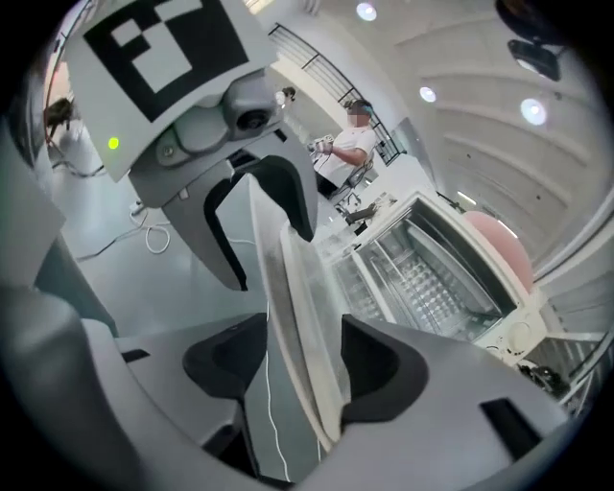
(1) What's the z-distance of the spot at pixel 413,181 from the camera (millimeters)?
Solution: 3734 mm
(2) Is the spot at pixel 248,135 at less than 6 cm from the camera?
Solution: no
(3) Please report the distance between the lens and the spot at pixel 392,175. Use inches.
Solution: 176.0 in
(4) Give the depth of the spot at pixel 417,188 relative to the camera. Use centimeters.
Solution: 28.6 cm
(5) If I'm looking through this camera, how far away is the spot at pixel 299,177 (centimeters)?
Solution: 12.7 cm
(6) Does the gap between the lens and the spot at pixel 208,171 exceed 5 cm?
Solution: yes
